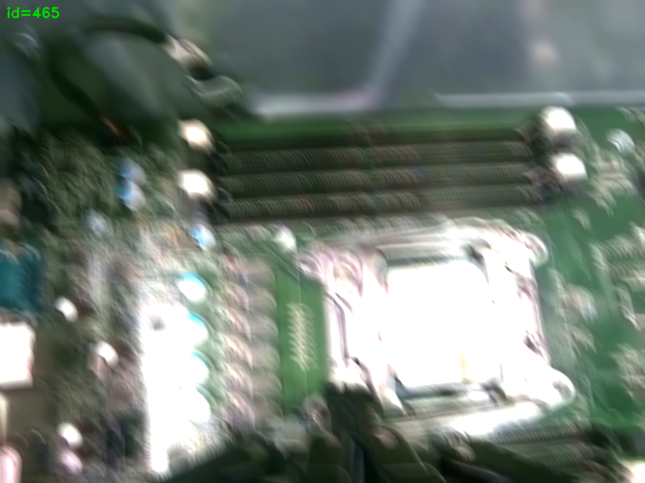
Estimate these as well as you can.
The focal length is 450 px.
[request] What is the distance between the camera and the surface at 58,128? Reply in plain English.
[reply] 0.183 m.
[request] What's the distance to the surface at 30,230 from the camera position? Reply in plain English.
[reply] Estimated at 0.166 m.
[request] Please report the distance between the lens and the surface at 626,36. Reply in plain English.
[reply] That's 0.157 m.
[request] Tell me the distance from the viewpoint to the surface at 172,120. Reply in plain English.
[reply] The depth is 0.187 m.
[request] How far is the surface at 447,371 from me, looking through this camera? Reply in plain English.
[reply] I'd say 0.167 m.
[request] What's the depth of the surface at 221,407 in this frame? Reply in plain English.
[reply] The depth is 0.164 m.
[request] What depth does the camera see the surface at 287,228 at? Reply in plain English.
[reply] It's about 0.181 m away.
